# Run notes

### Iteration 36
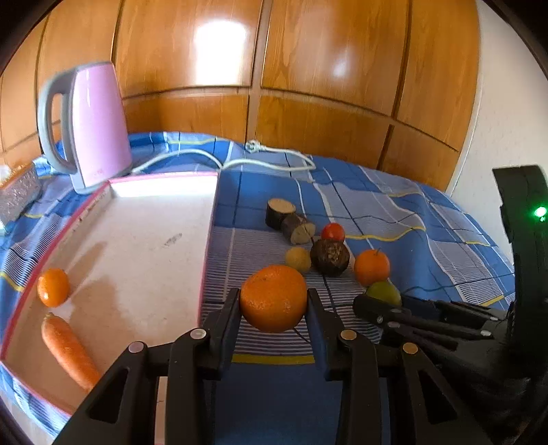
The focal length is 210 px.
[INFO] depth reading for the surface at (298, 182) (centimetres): 35.7
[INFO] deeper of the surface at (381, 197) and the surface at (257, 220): surface at (381, 197)
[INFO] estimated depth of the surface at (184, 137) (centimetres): 42.8

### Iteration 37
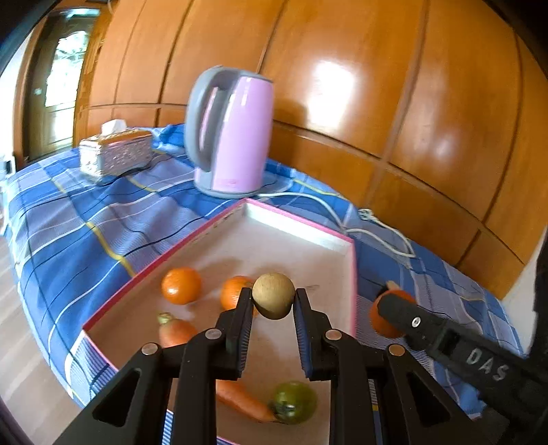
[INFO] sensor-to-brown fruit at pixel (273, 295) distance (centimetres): 10.5
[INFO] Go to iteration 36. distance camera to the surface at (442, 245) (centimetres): 28.3
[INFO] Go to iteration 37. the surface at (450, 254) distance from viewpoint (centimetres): 46.2
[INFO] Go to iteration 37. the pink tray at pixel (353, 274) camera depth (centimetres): 24.0
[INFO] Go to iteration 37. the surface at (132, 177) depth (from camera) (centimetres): 38.0
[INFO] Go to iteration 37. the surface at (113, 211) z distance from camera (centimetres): 24.6
